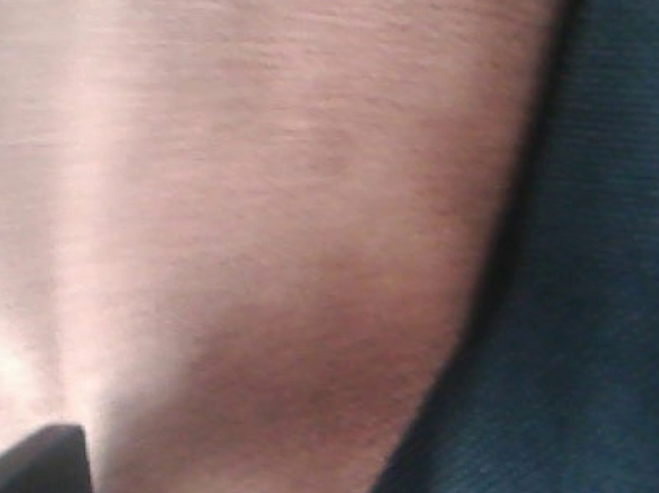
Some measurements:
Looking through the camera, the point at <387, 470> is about 117 mm away.
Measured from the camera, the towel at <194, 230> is 117 mm away.
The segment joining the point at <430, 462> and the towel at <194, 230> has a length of 47 mm.
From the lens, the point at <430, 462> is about 115 mm away.
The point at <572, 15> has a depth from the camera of 98 mm.
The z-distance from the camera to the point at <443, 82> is 103 mm.
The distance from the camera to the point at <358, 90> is 106 mm.
